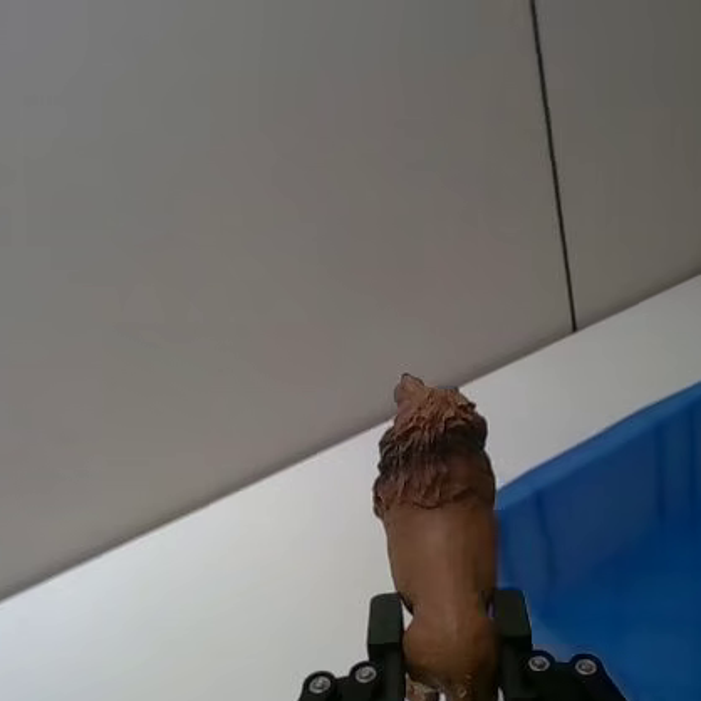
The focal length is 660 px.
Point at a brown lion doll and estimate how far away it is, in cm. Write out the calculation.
Location: (433, 493)
Edge pixels: (390, 563), (496, 561)
Span in pixels = sqrt((496 - 390)**2 + (563 - 561)**2) = 106 px
True span ~ 2.7 cm
Depth = focal length * true span / span in pixels = 660 * 2.7 / 106 = 16.8 cm
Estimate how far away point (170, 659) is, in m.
0.350
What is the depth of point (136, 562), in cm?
42.7
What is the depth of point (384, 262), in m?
0.486
